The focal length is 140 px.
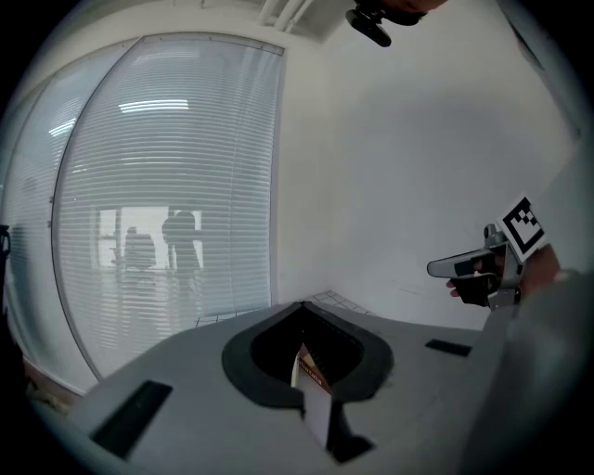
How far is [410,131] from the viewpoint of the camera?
12.33 inches

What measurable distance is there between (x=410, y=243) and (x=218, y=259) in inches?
25.22

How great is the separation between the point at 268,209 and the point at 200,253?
0.305 metres

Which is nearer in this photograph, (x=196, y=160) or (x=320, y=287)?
(x=196, y=160)

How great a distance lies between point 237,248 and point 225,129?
486mm

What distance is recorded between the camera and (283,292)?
553 mm

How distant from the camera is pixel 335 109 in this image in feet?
1.948

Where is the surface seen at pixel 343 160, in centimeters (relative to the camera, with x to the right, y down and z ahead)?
(20.8, -35.0, 57.8)

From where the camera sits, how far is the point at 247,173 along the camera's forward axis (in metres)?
0.505

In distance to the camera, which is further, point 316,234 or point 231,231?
point 316,234

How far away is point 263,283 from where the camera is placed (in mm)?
548

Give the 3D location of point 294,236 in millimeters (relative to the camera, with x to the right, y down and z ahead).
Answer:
(-15, -1, 573)

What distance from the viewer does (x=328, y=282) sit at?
656mm

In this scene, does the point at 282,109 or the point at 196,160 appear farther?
the point at 282,109

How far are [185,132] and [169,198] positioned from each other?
10.70 inches

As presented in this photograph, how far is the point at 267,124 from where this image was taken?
0.520 meters

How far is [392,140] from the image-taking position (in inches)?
14.76
